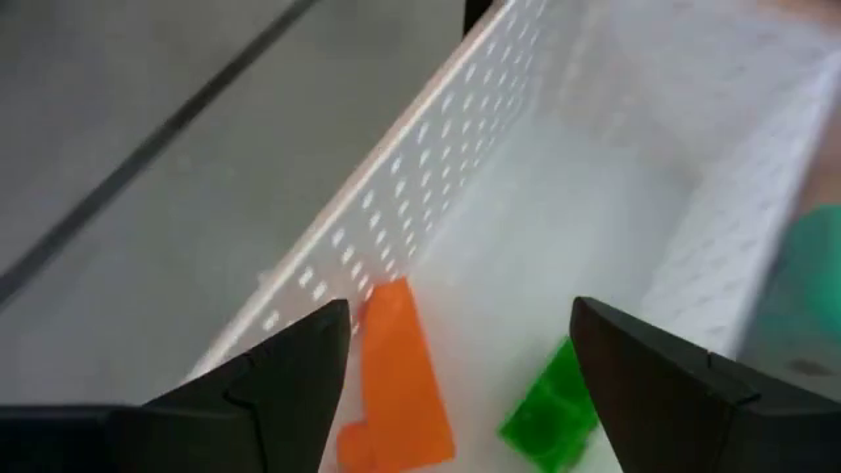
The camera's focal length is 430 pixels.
Q: After mirroring the image horizontally, which of the two has the larger x coordinate, the orange plastic block at pixel (404,431) or the green block at pixel (553,421)?
A: the orange plastic block
Q: Going to the green block at pixel (553,421) after the orange plastic block at pixel (404,431), would the gripper head right or left?
A: right
